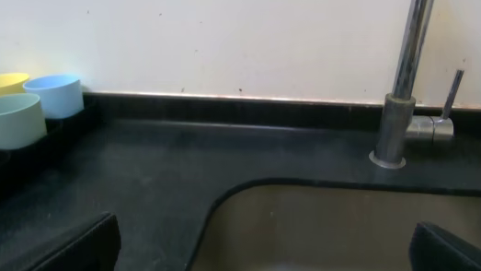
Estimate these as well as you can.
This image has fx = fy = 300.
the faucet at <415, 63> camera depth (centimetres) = 36
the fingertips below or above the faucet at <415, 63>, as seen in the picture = below
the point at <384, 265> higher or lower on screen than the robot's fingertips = lower
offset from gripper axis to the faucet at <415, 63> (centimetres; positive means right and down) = (17, 3)
